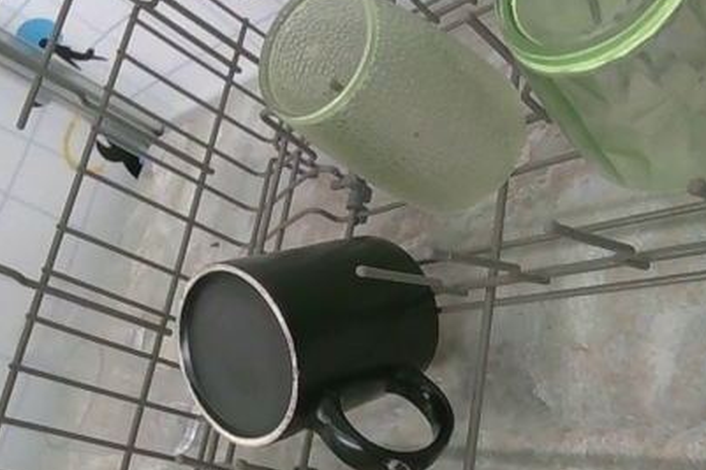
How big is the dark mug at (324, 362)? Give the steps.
Real size ~ 12.0 cm
Endpoints: (186, 381), (435, 348)
Size in pixels = sqrt((435 - 186)**2 + (381 - 348)**2) = 251 px
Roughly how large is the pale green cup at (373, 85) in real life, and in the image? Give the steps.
Real size ~ 13.2 cm
Endpoints: (274, 19), (509, 175)
Size in pixels = sqrt((509 - 274)**2 + (175 - 19)**2) = 282 px
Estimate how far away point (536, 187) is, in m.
0.366
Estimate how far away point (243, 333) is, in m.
0.294
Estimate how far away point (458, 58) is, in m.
0.300
